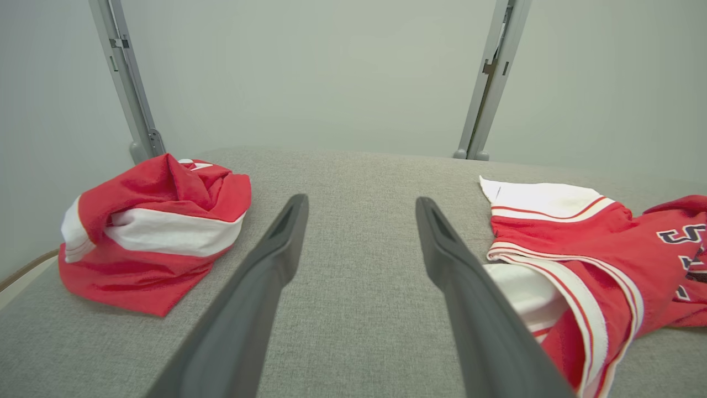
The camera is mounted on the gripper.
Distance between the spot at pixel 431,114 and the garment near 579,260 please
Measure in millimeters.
645 mm
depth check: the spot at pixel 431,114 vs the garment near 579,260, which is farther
the spot at pixel 431,114
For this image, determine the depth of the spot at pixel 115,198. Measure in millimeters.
190 mm
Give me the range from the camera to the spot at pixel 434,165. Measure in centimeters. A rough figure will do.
44 cm
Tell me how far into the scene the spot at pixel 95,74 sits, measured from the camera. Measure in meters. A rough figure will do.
0.59 m
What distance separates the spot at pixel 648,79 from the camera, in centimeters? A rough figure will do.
70 cm
